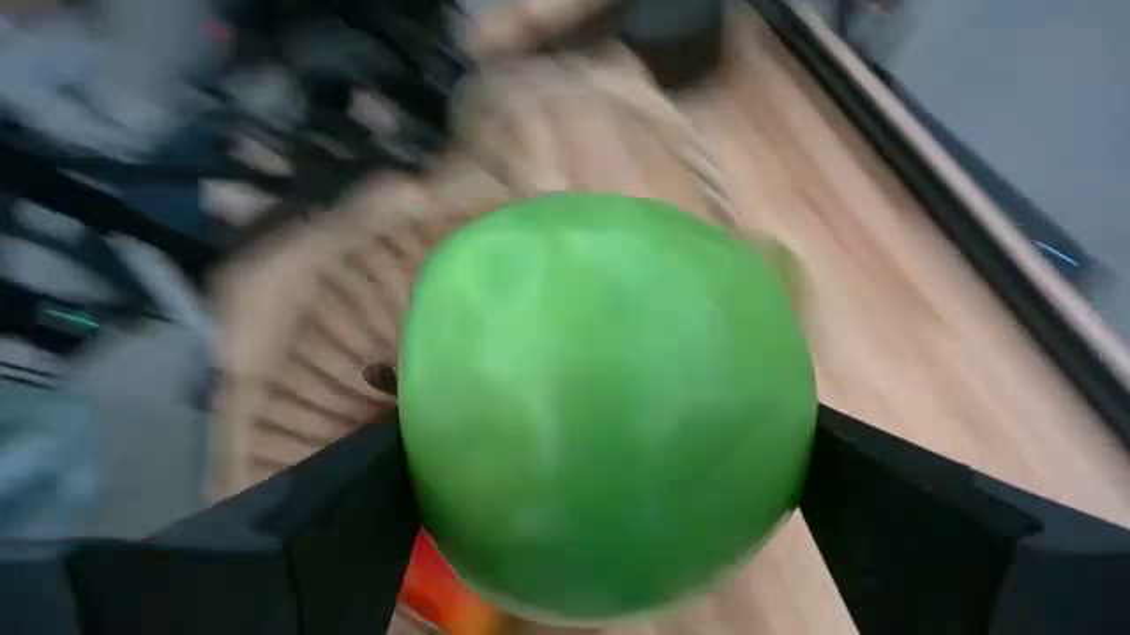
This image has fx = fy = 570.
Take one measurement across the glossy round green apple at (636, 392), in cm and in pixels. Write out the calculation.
Real size ≈ 6.5 cm
Opposite edges: (406, 450), (805, 350)
Size in the image = √((805 - 406)² + (450 - 350)²) = 411 px
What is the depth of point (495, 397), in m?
0.079
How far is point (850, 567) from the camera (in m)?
0.086
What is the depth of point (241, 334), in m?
0.681
